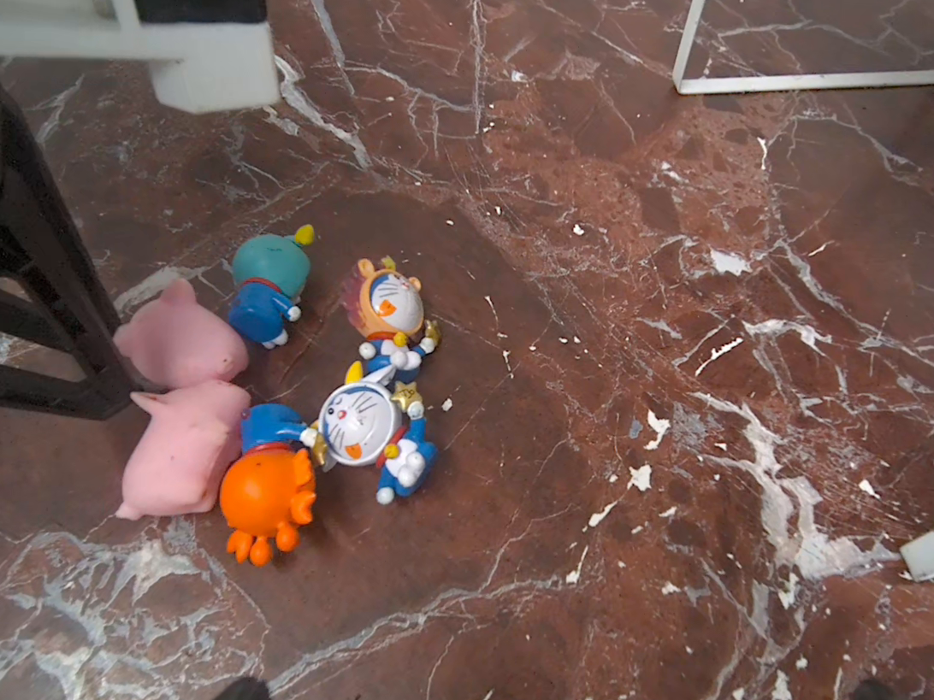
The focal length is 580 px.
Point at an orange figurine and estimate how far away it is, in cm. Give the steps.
Position in the image: (266, 497)
Edge pixels: (223, 512), (315, 497)
Span in pixels = sqrt((315 - 223)^2 + (512 - 497)^2) = 93 px
Actual span ≈ 2.9 cm
Distance = focal length * actual span / span in pixels = 580 * 2.9 / 93 = 18.1 cm
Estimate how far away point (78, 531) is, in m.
0.200
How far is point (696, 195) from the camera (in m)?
0.319
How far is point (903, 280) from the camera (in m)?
0.302
